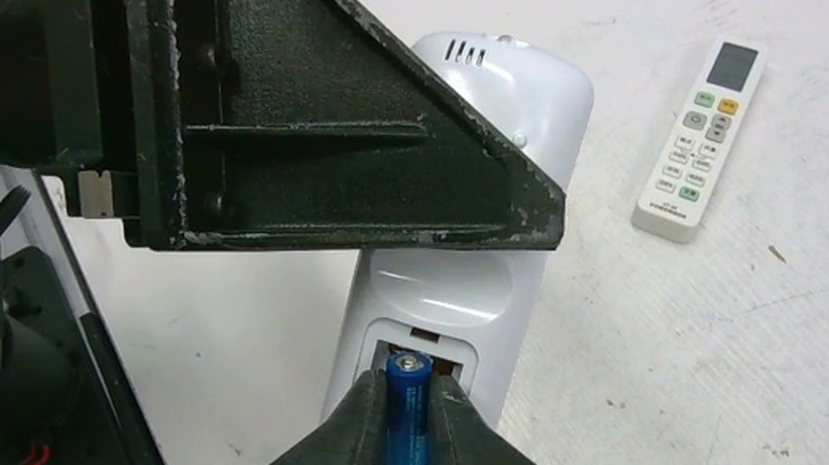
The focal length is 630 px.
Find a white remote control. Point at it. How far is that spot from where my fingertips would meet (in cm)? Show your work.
Where the fingertips would meet: at (406, 391), depth: about 14.9 cm
White remote control: at (674, 199), depth: about 34.7 cm
Forward = object depth - fingertip depth = 34.7 - 14.9 = 19.8 cm
Right of the fingertips: about 14.5 cm
Down from the fingertips: about -8.2 cm
Straight-line distance = sqrt(forward^2 + right^2 + down^2) = sqrt(19.8^2 + 14.5^2 + (-8.2)^2) = 25.9 cm
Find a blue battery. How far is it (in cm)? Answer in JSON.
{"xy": [410, 370], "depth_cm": 14.1}
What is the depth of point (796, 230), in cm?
35.2
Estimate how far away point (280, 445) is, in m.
0.331
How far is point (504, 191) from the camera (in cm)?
13.1
